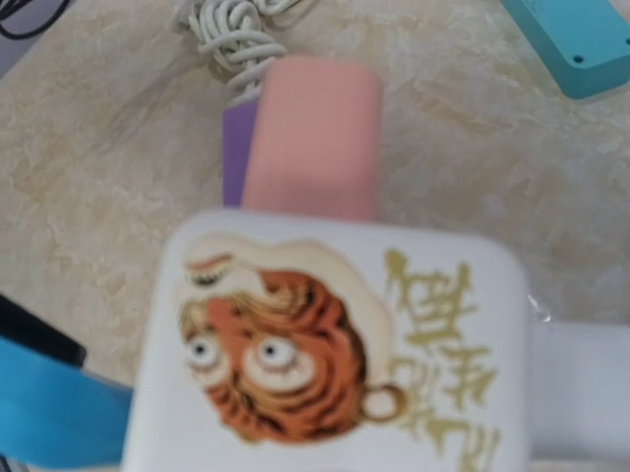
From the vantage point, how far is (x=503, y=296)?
0.223 ft

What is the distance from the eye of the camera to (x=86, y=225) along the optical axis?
0.384m

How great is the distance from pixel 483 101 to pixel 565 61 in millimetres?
59

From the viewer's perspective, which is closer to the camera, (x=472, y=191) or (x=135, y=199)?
(x=472, y=191)

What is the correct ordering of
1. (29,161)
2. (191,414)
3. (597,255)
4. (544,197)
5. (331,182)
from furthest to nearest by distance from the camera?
(29,161) → (544,197) → (597,255) → (331,182) → (191,414)

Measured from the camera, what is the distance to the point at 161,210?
0.362 metres

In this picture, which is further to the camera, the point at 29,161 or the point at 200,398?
the point at 29,161

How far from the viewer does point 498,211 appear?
27.8 centimetres

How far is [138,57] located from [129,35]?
45mm

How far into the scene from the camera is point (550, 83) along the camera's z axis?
0.299m

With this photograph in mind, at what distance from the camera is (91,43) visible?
501 millimetres

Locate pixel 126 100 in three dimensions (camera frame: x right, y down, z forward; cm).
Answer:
(-16.7, -12.3, 43.3)

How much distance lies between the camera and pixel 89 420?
0.239ft

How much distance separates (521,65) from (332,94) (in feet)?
0.875

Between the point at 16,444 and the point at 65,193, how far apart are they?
38.9cm

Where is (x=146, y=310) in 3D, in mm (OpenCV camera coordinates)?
(-112, 50, 331)

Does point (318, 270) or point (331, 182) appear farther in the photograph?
point (331, 182)

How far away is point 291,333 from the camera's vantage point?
66mm

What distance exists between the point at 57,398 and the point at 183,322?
26 mm

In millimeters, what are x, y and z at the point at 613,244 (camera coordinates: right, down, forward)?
(165, 4, 248)

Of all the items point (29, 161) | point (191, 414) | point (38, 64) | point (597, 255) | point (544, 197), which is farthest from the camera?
point (38, 64)

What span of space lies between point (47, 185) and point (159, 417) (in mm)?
430

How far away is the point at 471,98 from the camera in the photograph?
31.4cm
